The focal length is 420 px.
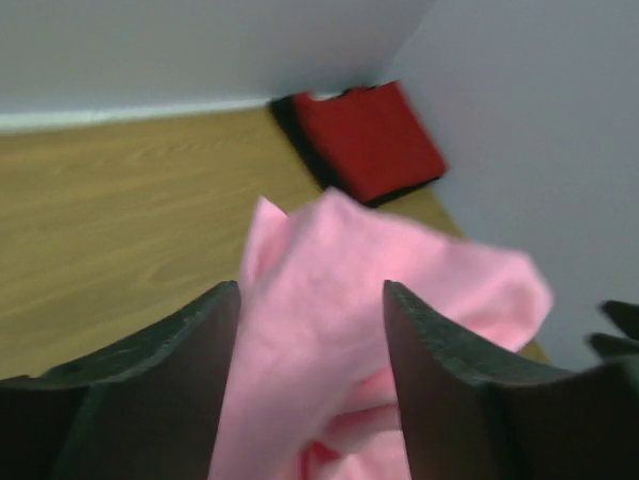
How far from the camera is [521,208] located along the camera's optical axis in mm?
718

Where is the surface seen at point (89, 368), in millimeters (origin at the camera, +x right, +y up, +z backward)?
(-41, -23, -74)

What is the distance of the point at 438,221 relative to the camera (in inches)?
30.42

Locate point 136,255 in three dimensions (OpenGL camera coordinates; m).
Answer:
(-0.215, -0.019, -0.491)

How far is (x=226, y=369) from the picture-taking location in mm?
131

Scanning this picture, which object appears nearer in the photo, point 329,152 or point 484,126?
point 329,152

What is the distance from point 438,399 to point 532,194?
717 millimetres

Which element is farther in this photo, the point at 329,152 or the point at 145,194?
the point at 329,152

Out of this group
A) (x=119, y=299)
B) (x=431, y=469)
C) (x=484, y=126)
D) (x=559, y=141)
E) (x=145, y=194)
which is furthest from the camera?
(x=484, y=126)

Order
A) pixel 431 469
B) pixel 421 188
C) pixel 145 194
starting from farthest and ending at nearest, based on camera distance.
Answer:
1. pixel 421 188
2. pixel 145 194
3. pixel 431 469

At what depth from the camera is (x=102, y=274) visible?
1.521 ft

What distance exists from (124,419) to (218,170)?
568 mm

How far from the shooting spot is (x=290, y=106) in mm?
705

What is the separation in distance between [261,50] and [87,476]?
0.655 m

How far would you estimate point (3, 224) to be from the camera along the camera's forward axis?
1.456 ft

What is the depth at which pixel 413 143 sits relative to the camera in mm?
775

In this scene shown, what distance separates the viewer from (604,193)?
617 millimetres

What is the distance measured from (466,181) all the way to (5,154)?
707 millimetres

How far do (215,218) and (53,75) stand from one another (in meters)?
0.251

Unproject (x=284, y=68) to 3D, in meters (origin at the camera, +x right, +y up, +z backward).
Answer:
(-0.058, 0.284, -0.691)

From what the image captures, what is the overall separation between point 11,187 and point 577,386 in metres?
0.569

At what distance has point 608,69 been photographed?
22.61 inches

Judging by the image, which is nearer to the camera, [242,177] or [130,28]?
[130,28]
